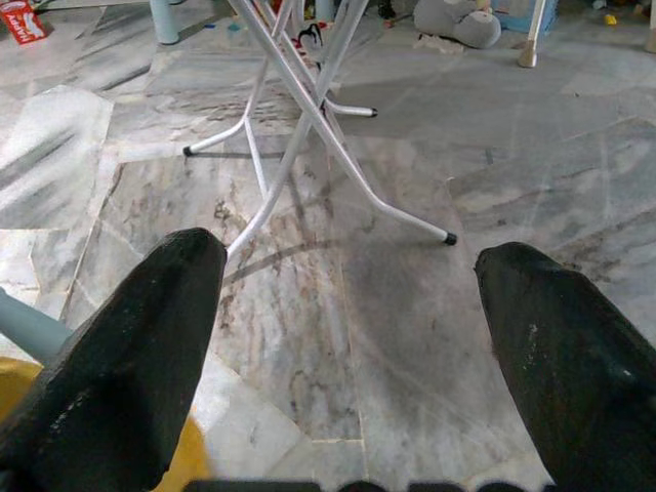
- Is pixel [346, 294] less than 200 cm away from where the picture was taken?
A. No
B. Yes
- B. Yes
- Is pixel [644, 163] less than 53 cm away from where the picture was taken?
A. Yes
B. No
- B. No
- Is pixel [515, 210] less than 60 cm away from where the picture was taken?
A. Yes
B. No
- B. No
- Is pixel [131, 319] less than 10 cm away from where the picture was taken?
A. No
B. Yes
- B. Yes
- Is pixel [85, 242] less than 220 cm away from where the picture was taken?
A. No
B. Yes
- B. Yes
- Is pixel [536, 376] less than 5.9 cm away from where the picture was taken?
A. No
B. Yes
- A. No
